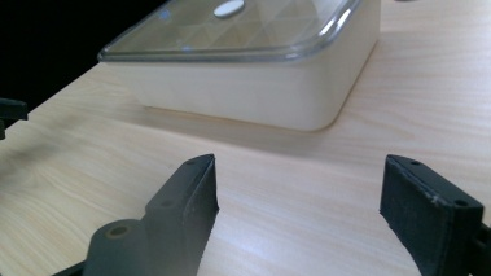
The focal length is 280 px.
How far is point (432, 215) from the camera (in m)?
0.072
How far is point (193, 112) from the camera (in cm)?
31.7
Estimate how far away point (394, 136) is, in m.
0.226
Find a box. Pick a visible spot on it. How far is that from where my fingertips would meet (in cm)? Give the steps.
Where the fingertips would meet: at (296, 171), depth ≈ 11.2 cm
Box: at (259, 64), depth ≈ 20.7 cm
Ahead = object depth - fingertip depth = 20.7 - 11.2 = 9.5 cm
Right of the fingertips ≈ -1.9 cm
Down from the fingertips ≈ -7.3 cm
Total distance = √(ahead² + right² + down²) = √(9.5² + (-1.9)² + (-7.3)²) = 12.1 cm
